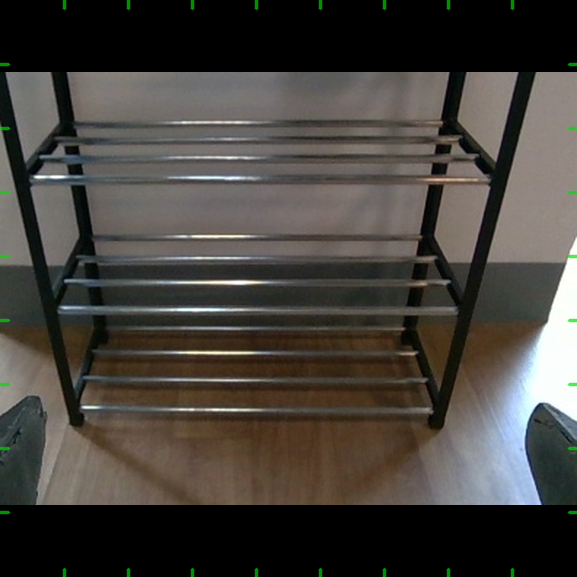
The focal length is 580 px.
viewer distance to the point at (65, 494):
65.7 centimeters
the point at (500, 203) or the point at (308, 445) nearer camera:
the point at (500, 203)
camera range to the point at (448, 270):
75.2 centimeters
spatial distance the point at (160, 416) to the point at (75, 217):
31.2 centimeters
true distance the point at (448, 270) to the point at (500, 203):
18.7 centimeters
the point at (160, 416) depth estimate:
76.7 centimeters
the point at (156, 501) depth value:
65.9 centimeters
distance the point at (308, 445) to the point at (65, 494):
29.9 centimeters
